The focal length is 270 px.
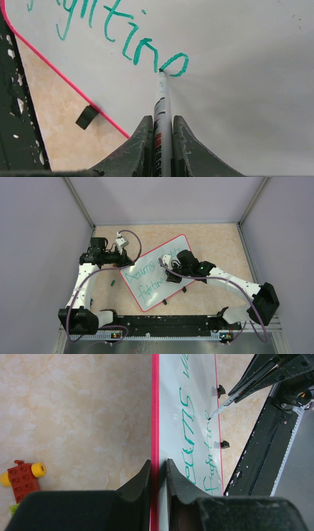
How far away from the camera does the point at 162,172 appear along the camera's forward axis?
0.315ft

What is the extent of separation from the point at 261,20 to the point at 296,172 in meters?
0.105

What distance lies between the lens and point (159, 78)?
18.6cm

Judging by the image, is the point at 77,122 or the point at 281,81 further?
the point at 77,122

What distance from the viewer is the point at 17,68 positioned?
315 mm

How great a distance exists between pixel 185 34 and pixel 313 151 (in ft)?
0.347

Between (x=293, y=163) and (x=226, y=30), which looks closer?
(x=226, y=30)

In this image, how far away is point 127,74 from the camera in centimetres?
22.0

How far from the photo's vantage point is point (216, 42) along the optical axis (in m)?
0.154

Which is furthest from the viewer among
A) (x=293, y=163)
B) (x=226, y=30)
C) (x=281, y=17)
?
(x=293, y=163)

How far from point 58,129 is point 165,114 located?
0.209m

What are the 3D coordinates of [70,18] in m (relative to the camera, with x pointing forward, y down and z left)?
(0.224, -0.058, 0.071)

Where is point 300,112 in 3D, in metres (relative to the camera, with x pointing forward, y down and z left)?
(0.146, 0.014, -0.082)

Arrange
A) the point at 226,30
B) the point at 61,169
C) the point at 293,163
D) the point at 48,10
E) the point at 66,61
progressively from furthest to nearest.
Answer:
the point at 61,169
the point at 66,61
the point at 48,10
the point at 293,163
the point at 226,30

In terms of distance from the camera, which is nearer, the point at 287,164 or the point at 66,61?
the point at 287,164

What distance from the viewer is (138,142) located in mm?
98

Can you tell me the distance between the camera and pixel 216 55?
160 millimetres

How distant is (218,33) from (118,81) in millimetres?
109

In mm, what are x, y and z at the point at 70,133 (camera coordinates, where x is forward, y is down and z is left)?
(308, 51, 98)

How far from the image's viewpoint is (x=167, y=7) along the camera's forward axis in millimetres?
162

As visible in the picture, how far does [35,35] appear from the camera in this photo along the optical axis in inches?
10.64

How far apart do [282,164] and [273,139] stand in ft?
0.070

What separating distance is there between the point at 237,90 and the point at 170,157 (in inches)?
3.12
